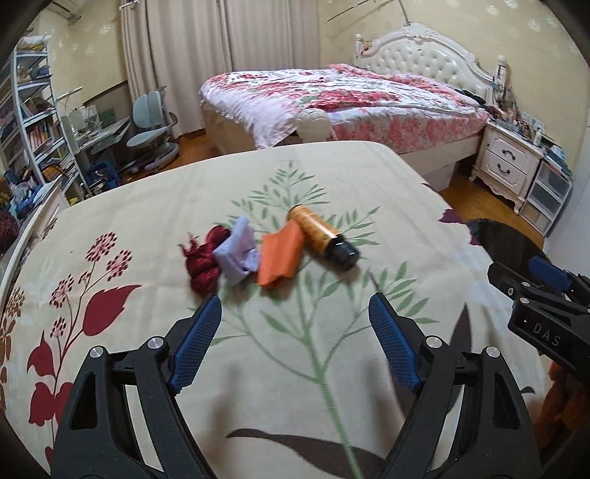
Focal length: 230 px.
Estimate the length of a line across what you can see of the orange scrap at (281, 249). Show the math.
Real size ≈ 4.9 cm
Edge pixels: (277, 284), (284, 225)
Apparent size = √((284 − 277)² + (284 − 225)²) = 59 px
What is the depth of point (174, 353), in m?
0.068
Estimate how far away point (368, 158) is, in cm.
31.8
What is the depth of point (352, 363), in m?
0.123
